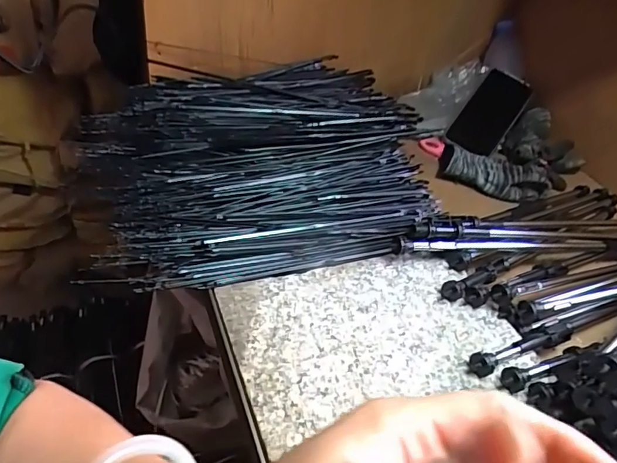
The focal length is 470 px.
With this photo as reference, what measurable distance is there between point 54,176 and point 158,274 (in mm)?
881

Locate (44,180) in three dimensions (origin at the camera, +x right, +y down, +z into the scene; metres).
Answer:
(-0.678, -0.130, 1.150)

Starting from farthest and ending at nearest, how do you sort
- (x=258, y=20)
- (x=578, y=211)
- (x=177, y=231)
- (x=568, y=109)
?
(x=258, y=20), (x=568, y=109), (x=578, y=211), (x=177, y=231)

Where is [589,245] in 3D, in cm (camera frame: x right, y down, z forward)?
(31.4, 1.6, 55.3)

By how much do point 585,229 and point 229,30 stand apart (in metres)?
0.642

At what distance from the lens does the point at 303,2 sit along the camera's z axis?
0.710m

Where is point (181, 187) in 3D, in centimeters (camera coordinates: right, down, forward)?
(-14.0, -4.8, 50.4)

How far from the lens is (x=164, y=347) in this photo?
853mm

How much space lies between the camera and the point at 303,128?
0.564m

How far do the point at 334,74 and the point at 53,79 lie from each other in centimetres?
65.9

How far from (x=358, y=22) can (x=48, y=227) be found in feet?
3.482

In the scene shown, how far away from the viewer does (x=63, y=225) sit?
1342 millimetres

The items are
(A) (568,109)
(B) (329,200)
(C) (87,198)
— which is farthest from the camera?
(C) (87,198)

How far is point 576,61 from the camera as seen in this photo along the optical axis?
68.7 centimetres

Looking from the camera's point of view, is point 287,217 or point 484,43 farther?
point 484,43

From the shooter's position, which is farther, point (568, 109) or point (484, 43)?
point (484, 43)

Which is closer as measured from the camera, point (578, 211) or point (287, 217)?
point (287, 217)

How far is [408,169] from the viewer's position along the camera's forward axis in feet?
1.816

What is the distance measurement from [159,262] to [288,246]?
127 mm

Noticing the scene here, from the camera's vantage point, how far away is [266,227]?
474 millimetres

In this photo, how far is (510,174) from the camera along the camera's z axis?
2.090 ft

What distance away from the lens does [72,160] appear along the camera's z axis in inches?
42.81

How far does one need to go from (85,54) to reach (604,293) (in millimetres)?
874
